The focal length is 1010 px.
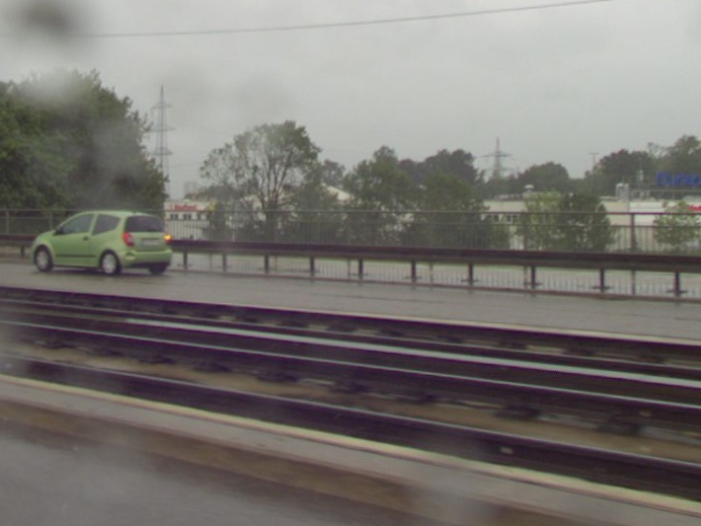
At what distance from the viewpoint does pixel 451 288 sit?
2015 cm

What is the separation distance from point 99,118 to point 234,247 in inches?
1884

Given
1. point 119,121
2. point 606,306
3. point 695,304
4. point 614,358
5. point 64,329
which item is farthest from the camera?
point 119,121

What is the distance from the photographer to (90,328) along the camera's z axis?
10.7 m

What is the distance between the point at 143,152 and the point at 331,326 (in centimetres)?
6058

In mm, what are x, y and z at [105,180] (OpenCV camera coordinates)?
(-16541, -5360, 66682)

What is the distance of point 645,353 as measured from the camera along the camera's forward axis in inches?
386

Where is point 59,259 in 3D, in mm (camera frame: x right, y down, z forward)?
(-6731, -42, 22847)

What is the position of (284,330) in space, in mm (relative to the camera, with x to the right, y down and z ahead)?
(-683, 661, 10245)

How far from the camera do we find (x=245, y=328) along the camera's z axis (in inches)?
419

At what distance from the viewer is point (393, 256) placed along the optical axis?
21601 mm

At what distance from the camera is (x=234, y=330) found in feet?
35.0

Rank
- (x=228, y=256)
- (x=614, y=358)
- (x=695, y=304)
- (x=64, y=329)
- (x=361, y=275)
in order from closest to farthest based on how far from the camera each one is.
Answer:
(x=614, y=358), (x=64, y=329), (x=695, y=304), (x=361, y=275), (x=228, y=256)

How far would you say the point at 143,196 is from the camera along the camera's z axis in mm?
68216

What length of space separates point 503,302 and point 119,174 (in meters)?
54.3

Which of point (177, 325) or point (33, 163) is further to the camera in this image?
point (33, 163)

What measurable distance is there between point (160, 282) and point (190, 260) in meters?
0.86

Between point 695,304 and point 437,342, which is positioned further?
point 695,304

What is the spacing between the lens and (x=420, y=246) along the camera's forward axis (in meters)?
25.4

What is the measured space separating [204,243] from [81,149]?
4718cm

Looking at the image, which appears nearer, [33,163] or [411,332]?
[411,332]

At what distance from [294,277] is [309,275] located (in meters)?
0.65

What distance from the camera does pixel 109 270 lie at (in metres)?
21.9
